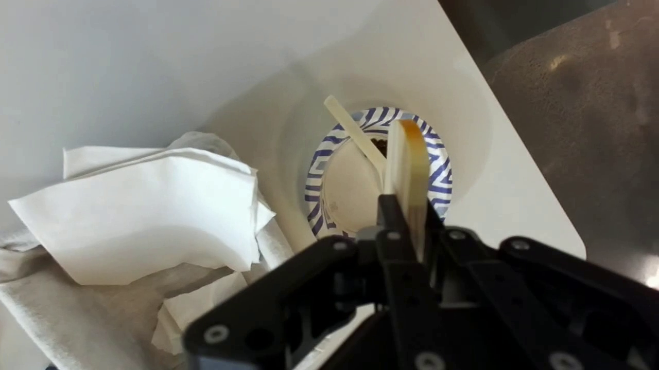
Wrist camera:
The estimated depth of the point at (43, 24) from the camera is 26 centimeters.
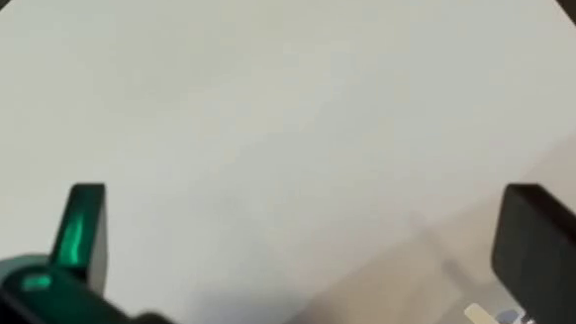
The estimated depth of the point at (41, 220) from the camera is 45 centimeters.
